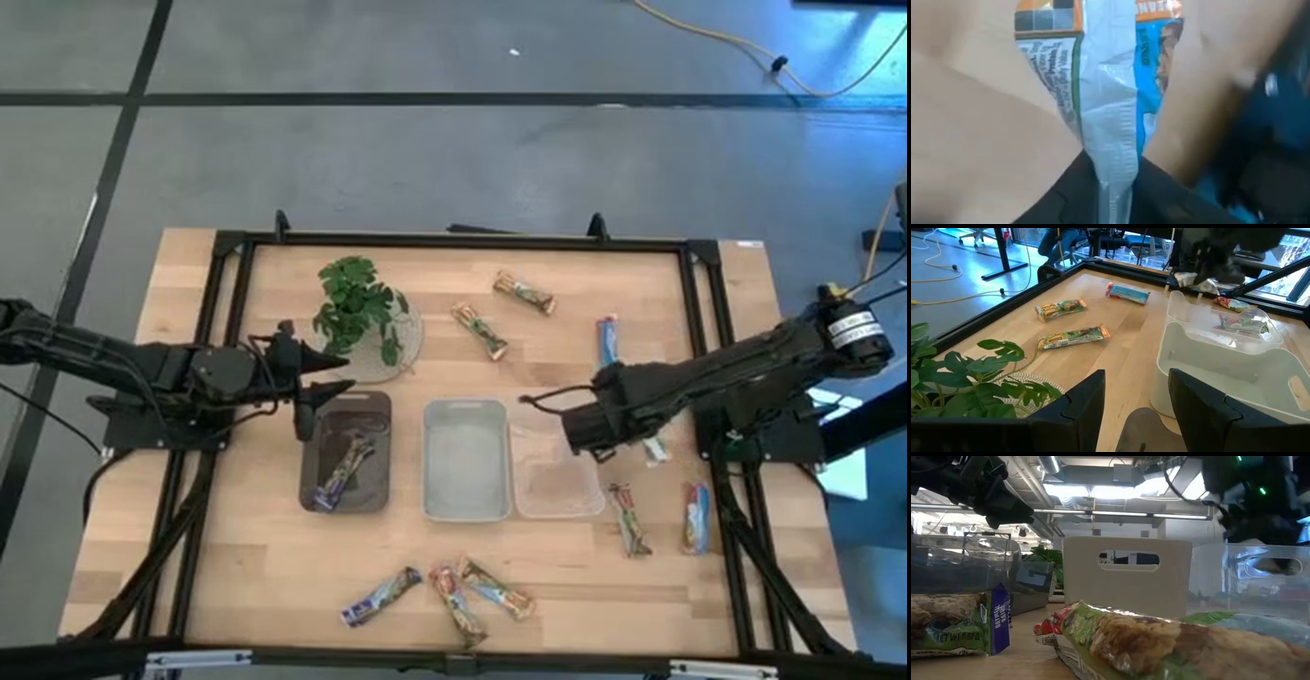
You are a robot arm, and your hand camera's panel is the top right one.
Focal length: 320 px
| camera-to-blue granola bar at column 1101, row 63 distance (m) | 0.076 |
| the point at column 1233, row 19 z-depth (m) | 0.210 |
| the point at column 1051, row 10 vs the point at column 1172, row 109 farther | point at column 1172, row 109 |
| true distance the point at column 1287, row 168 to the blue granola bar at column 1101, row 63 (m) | 0.170 |
